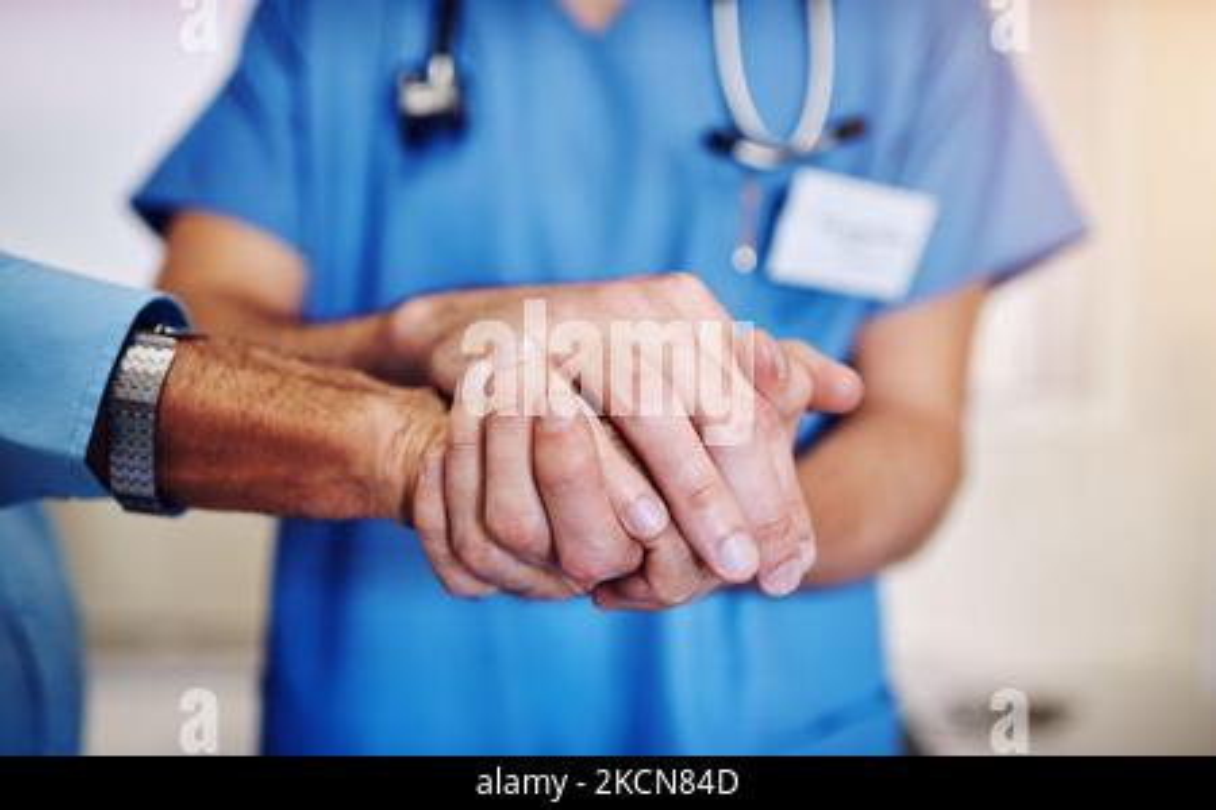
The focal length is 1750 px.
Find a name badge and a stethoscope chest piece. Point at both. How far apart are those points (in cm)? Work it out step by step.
Name badge: at (852, 236), depth ≈ 89.6 cm
Stethoscope chest piece: at (431, 101), depth ≈ 88.4 cm
Offset in the image plane ≈ 22.5 cm
Depth offset = 89.6 − 88.4 = 1.2 cm
Straight-line distance = √(offset in the image plane² + depth offset²) = √(22.5² + 1.2²) = 22.5 cm
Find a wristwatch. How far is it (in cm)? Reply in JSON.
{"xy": [139, 419], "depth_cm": 71.5}
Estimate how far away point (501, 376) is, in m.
0.705
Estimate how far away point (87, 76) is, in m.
0.977
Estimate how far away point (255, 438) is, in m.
0.724
